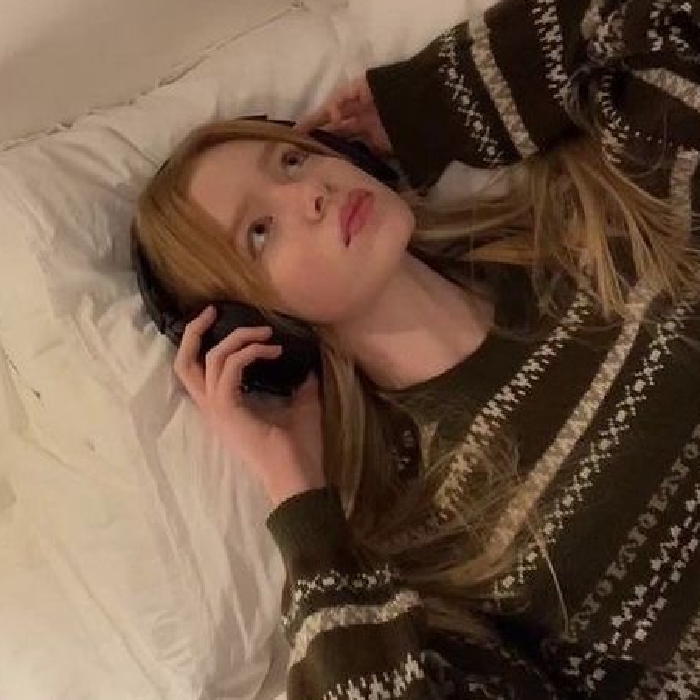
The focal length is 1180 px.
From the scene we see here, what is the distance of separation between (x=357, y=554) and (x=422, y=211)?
0.35 metres

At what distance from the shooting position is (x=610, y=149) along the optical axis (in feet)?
3.57

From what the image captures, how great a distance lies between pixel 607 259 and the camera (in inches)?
42.5

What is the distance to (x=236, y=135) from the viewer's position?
41.2 inches

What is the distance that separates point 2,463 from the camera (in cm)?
123

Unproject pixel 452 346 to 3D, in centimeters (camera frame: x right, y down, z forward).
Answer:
(9, 0, 108)

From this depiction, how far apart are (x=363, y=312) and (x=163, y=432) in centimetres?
21

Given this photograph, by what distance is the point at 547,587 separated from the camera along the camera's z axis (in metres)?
1.01

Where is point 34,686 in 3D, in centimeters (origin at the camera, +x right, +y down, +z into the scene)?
(-31, 33, 114)

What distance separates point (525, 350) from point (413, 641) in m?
0.28

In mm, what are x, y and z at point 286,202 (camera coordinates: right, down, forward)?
(-54, -123, 993)

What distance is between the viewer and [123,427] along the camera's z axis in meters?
1.02

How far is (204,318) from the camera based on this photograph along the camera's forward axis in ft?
3.29

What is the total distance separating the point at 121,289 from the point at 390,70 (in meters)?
0.33

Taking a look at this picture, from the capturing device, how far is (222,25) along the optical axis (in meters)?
1.23

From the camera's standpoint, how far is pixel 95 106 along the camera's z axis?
120 centimetres

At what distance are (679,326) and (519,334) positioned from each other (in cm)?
14

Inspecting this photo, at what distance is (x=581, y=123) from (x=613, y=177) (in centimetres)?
6
